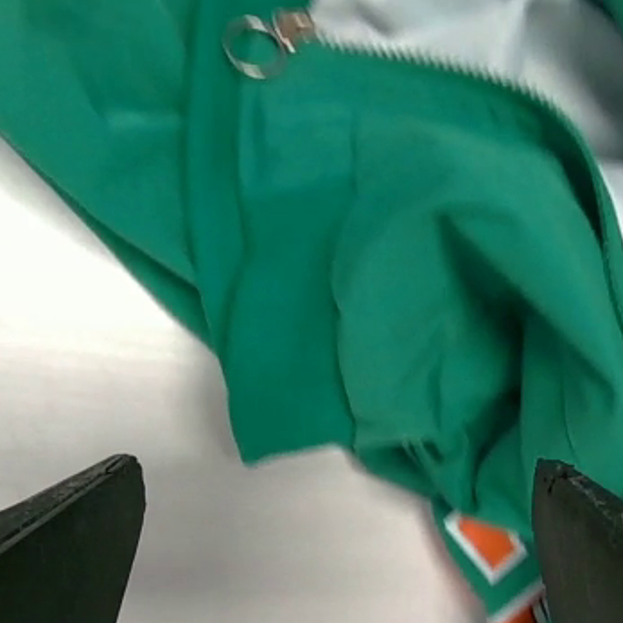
Operator: How far must the jaws travel forward to reach the level of the jacket at (426,227)?
Robot: Approximately 3.7 inches.
Operator: Tell me the sideways distance I'd have to cover to line up with the jacket at (426,227).
Robot: Right 1.0 inches.
